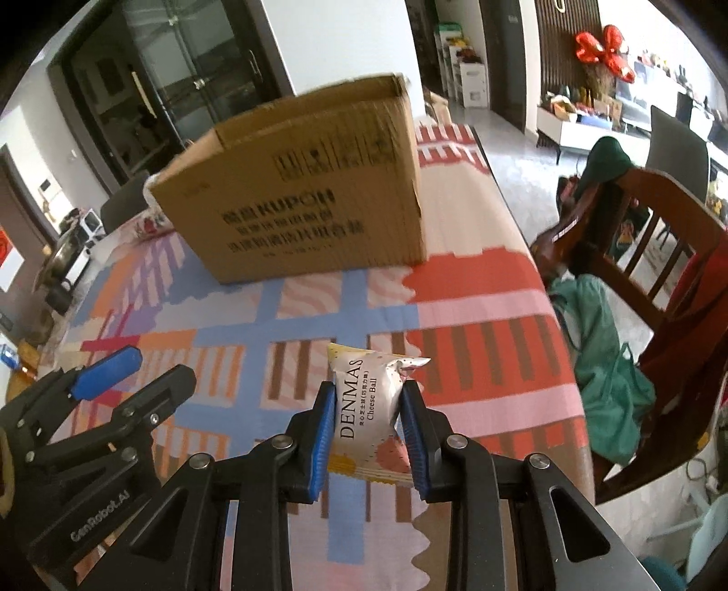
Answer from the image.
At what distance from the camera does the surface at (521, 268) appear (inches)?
8.8 inches
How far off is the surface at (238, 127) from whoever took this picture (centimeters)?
25.8 centimeters
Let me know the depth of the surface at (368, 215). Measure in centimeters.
20.5 centimeters
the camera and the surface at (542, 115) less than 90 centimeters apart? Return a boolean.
false
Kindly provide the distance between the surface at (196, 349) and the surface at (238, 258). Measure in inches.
4.1 inches
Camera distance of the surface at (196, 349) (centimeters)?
25.3 centimeters
